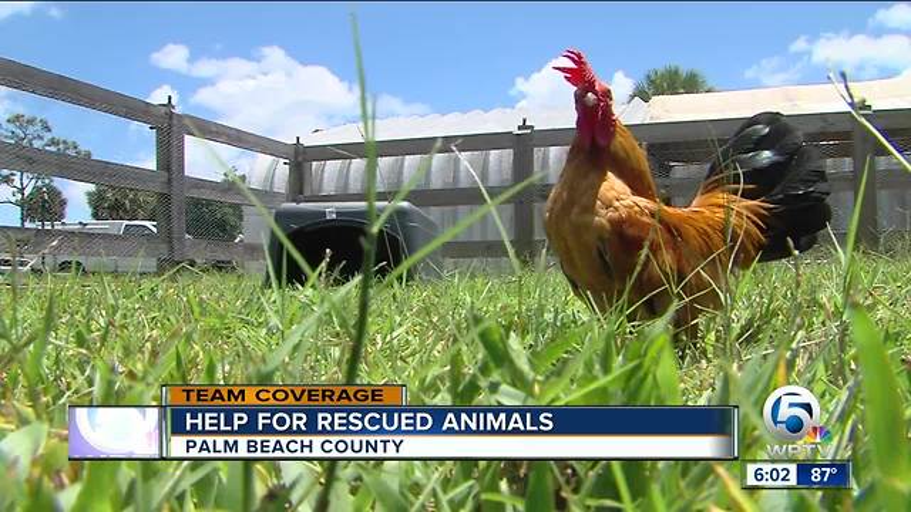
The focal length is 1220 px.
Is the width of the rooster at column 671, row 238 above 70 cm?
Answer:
No.
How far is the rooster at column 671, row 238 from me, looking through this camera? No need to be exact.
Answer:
The z-distance from the camera to the rooster at column 671, row 238 is 171 cm.
